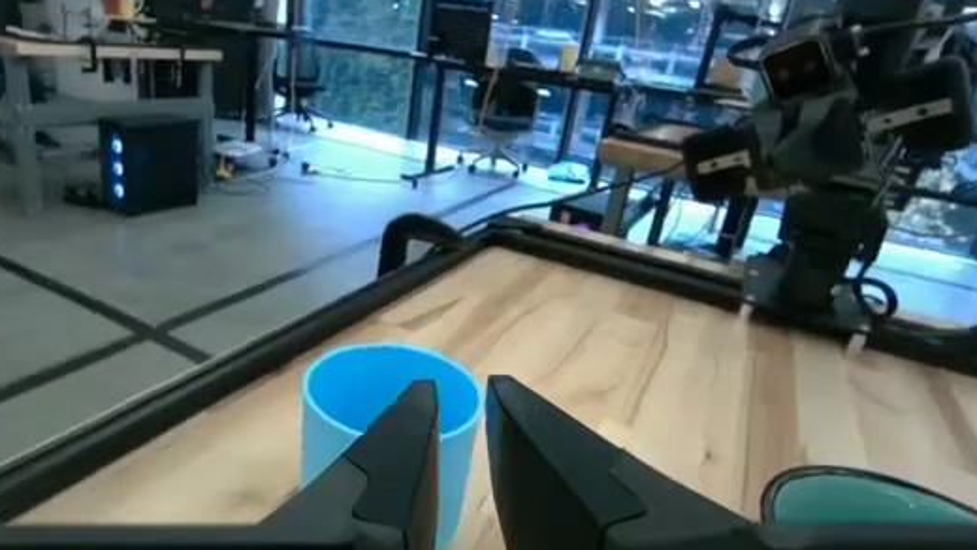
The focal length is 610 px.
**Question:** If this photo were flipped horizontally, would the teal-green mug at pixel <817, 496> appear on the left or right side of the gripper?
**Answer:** left

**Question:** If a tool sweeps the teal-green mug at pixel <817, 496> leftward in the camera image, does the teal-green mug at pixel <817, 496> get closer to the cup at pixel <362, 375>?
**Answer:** yes

